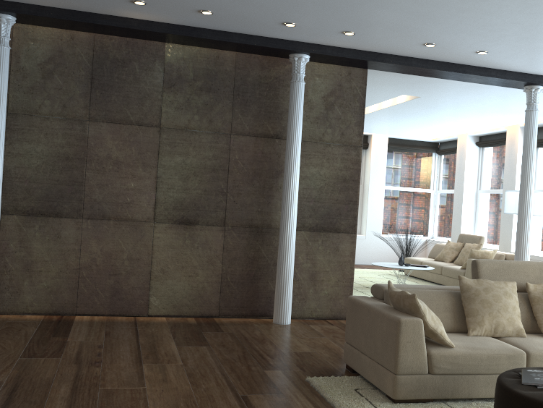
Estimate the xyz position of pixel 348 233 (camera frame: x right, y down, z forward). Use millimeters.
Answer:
(886, 337, 7337)

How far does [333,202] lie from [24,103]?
340 centimetres

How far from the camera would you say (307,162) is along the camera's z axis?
23.7 ft

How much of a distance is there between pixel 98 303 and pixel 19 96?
87.7 inches

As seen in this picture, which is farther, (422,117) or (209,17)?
(422,117)

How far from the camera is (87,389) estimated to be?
167 inches

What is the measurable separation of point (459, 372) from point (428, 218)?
11352mm

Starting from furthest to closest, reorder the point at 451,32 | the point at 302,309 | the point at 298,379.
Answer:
the point at 302,309 > the point at 451,32 > the point at 298,379

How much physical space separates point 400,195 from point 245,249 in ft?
28.8

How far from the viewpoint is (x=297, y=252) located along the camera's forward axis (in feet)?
23.6

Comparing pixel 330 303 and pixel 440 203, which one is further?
pixel 440 203

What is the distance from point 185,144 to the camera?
689cm

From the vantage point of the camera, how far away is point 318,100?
7.23 m

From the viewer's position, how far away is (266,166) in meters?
7.10

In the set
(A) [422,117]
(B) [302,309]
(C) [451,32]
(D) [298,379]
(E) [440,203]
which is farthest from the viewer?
(E) [440,203]

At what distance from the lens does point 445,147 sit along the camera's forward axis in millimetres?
14967

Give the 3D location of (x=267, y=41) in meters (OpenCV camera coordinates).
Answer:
(-0.04, -1.68, 6.64)

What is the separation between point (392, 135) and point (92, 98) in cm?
930

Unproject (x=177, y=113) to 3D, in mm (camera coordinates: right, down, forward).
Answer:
(-992, -957, 6871)

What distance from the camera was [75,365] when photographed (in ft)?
15.7

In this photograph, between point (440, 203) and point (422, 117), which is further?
point (440, 203)

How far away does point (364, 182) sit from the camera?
1490 cm

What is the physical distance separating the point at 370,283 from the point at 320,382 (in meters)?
6.37
